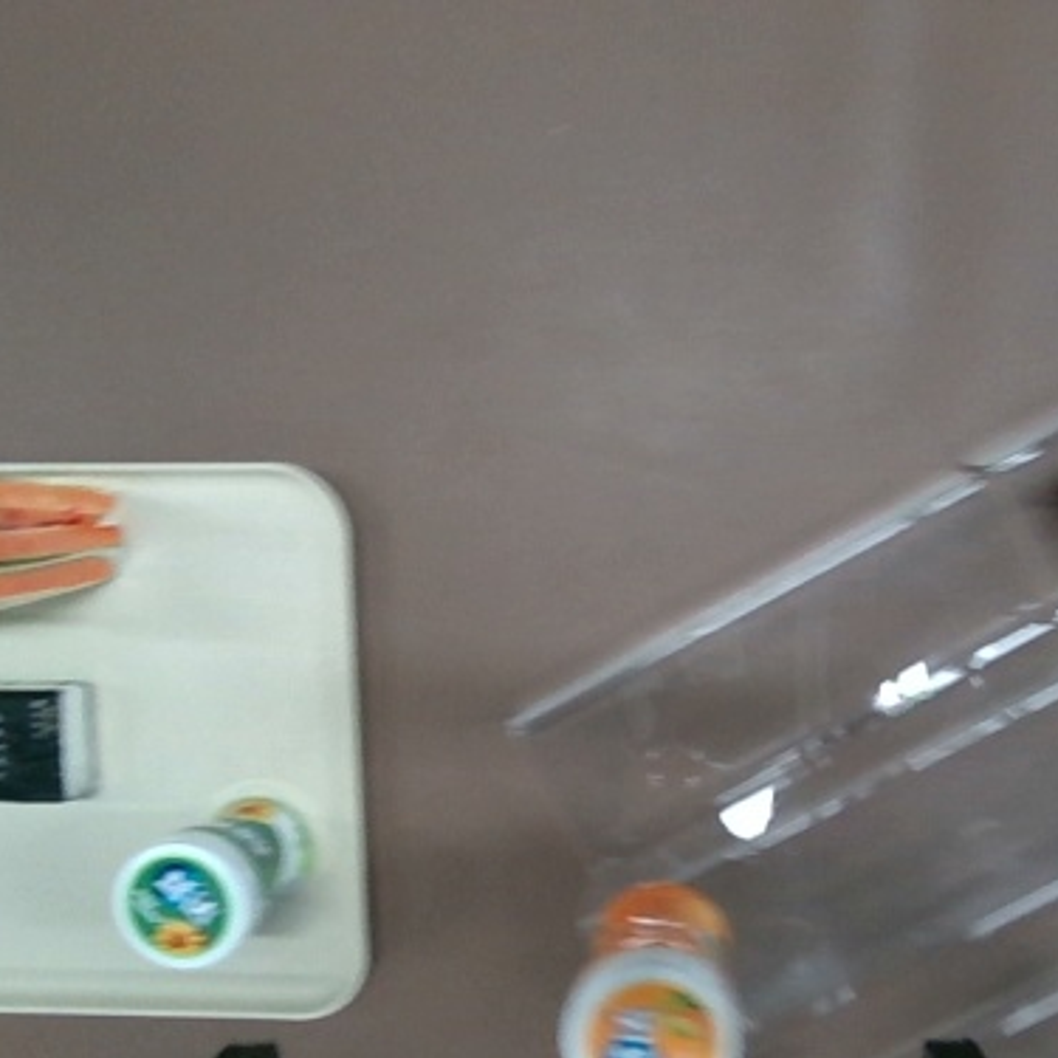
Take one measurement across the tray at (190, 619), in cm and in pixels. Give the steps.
Physical size ≈ 27.2 cm
Edge pixels: (69, 464), (69, 1014)
Size in the image = 1014 − 464 = 550 px
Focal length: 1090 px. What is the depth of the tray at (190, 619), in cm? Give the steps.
Distance from the camera = focal length × physical size / size in the image = 1090 × 27.2 / 550 = 53.9 cm
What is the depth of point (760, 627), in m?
0.503
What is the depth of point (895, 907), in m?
0.518
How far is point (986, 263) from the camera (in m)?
0.476
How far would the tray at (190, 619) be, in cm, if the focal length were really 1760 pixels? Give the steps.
Distance from the camera = focal length × physical size / size in the image = 1760 × 27.2 / 550 = 87.0 cm
